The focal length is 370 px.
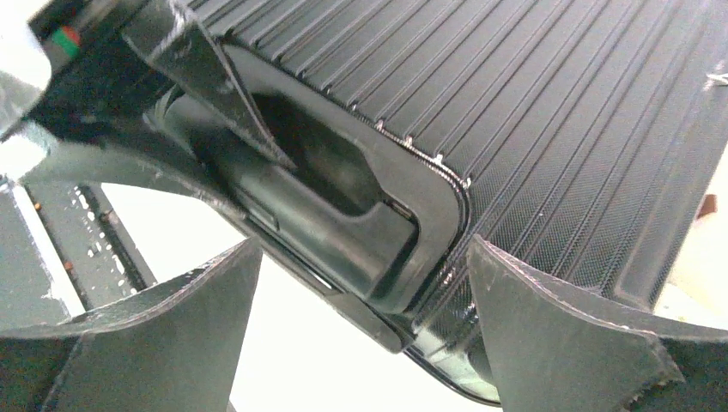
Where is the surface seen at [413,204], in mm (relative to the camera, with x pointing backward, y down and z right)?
(-188, -1, 23)

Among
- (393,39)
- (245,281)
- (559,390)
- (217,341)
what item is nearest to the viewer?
(559,390)

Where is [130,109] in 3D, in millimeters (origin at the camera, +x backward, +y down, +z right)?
(-179, -47, -115)

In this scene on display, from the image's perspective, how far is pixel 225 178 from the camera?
0.673ft

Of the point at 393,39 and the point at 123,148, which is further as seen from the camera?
the point at 393,39

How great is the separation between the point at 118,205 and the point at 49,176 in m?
0.34

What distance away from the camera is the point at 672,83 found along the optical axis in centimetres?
22.0

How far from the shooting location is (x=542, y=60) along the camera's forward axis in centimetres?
22.8

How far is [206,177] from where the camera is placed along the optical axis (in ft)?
0.66

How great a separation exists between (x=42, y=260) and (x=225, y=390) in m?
0.41

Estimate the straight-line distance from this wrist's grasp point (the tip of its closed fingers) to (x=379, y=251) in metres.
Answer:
0.04

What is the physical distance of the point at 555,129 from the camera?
20.7 centimetres

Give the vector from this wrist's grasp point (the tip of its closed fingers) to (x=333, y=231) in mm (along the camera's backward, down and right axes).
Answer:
(-38, -4, -15)

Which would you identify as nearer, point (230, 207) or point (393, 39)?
point (230, 207)

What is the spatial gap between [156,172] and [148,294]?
9.5 cm

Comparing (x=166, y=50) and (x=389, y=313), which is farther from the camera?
(x=389, y=313)

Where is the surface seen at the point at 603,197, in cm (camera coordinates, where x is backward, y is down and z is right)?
(-18.9, -0.4, 12.1)

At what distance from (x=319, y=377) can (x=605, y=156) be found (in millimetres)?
293

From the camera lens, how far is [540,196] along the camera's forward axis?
18.9 centimetres

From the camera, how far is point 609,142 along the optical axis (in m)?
0.20

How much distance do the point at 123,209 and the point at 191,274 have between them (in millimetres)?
390

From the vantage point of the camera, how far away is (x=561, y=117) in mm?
210

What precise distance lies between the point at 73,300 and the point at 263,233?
303 mm

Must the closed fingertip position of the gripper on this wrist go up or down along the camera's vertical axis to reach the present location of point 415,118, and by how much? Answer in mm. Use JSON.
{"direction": "up", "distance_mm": 66}

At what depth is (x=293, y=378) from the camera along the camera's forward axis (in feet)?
1.12

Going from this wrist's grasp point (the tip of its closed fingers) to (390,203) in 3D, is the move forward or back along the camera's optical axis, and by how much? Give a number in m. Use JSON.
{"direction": "forward", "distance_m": 0.044}

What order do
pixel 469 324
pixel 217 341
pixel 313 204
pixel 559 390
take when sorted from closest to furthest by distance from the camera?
pixel 559 390
pixel 217 341
pixel 469 324
pixel 313 204
